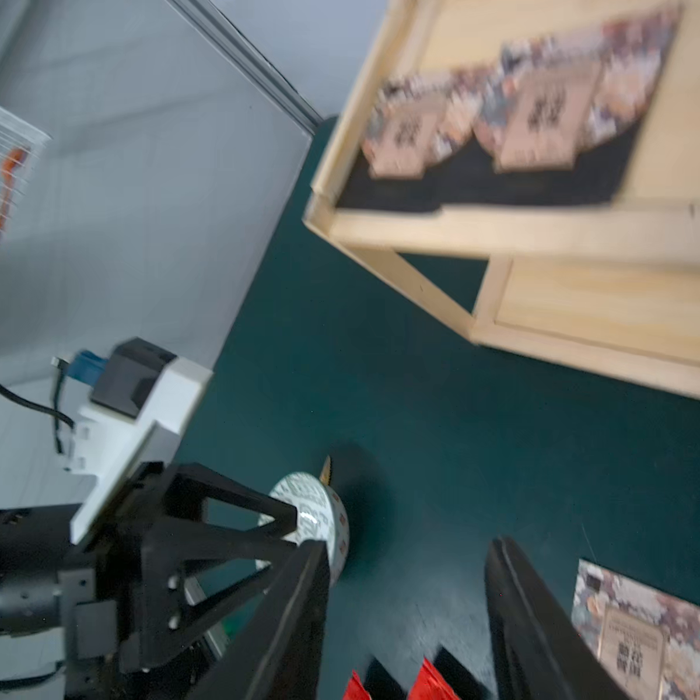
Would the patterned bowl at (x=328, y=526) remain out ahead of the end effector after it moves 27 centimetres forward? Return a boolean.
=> false
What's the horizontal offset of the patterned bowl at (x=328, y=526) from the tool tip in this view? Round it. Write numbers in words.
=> left six centimetres
